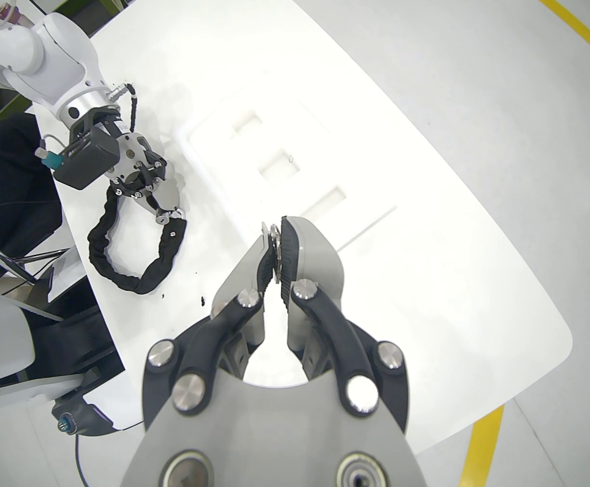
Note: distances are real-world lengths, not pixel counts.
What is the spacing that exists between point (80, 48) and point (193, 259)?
12.51 inches

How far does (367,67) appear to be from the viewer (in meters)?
0.978

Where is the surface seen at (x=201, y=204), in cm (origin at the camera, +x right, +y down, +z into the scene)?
(-16.1, -6.6, 37.6)

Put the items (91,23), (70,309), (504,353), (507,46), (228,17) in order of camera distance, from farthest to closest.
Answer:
(507,46)
(91,23)
(70,309)
(228,17)
(504,353)

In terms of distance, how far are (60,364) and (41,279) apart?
0.310m

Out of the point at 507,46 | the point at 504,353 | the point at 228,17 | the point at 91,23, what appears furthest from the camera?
the point at 507,46

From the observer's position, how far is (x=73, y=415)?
0.594 meters

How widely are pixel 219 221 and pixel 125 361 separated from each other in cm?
28.8

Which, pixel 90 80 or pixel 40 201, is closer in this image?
pixel 90 80

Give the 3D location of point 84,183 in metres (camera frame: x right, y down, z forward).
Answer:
(-0.235, -0.066, 0.231)

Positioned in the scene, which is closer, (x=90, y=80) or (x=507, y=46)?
(x=90, y=80)

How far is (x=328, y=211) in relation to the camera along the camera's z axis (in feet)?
1.028

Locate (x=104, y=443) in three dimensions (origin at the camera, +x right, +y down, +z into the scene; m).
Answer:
(-0.956, 1.009, 1.035)

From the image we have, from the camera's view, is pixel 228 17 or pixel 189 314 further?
pixel 228 17

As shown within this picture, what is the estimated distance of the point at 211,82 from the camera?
392 mm

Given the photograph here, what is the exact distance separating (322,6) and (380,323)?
58.20 inches

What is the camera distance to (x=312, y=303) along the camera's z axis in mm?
83

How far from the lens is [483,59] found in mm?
924

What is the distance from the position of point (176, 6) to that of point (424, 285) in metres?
0.718

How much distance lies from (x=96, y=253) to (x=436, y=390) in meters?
0.567

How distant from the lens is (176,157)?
39.0cm

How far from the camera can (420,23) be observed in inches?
38.29

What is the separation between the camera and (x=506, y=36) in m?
0.921
